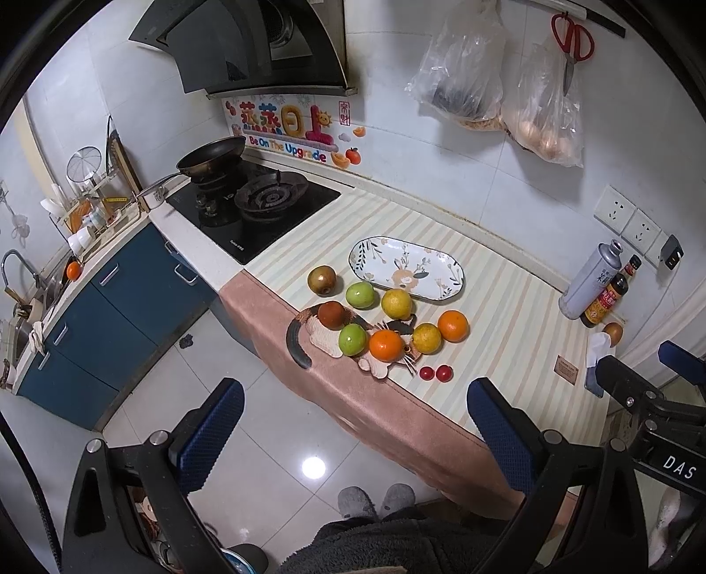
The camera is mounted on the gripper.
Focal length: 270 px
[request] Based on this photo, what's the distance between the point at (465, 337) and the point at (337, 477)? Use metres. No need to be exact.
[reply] 0.91 meters
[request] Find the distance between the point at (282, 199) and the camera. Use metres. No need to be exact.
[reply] 0.81 meters
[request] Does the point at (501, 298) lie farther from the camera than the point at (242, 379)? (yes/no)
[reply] no
